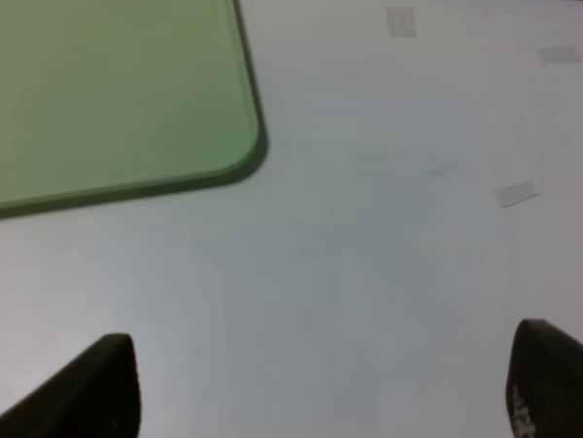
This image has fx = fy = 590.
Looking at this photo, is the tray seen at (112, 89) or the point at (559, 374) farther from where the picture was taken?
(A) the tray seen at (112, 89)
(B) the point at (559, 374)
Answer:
A
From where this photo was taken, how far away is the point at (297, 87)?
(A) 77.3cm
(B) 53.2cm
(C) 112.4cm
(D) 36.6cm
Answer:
D
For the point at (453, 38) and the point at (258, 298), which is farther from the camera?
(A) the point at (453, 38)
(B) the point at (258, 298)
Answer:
A
